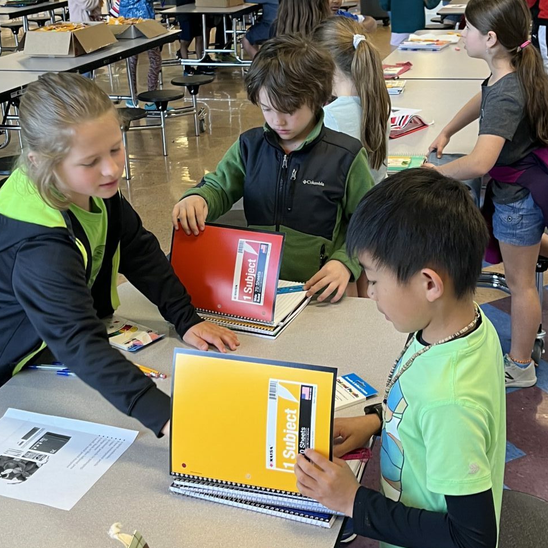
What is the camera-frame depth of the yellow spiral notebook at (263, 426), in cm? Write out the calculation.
Opposite edges: (253, 357), (253, 508)
True span parallel to the image plane: about 25.5 cm
Span in pixels = 508 - 357 = 151 px
Focal length: about 810 px
Distance from the camera = focal length * true span / span in pixels = 810 * 25.5 / 151 = 136.8 cm
